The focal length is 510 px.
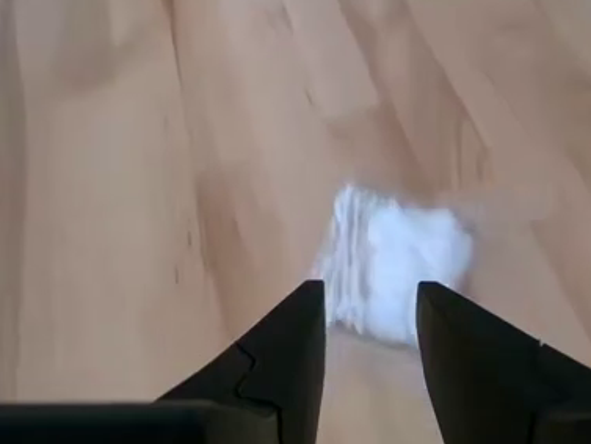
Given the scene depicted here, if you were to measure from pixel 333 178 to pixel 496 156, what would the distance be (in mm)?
104

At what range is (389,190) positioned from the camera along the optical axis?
1.019ft

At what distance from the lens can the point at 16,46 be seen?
0.415 metres

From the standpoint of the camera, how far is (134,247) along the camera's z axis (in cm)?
31.2

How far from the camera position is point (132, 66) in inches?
15.34

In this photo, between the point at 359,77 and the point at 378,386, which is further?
the point at 359,77

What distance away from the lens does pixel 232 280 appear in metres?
0.293

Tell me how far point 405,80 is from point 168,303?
8.55 inches

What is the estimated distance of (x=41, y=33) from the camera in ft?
1.377

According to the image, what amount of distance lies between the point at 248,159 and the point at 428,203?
11.9 cm

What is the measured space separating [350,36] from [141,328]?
253mm

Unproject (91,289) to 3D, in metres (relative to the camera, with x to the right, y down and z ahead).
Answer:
(-0.118, 0.039, 0.302)

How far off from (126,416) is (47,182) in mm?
345

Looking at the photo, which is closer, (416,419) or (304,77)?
(416,419)

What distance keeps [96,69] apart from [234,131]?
130 mm

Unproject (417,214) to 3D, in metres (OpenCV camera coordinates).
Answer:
(0.066, -0.004, 0.272)

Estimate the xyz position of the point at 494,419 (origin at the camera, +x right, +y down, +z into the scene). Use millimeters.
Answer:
(27, 27, 68)

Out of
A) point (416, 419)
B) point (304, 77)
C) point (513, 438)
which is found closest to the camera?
point (513, 438)

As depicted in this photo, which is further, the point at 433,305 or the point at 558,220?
the point at 558,220

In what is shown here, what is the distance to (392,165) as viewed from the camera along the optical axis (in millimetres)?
319

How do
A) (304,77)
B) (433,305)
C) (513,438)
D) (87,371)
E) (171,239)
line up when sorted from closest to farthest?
(513,438), (433,305), (87,371), (171,239), (304,77)

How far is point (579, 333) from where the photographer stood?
25.6cm

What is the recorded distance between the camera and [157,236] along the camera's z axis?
314 mm
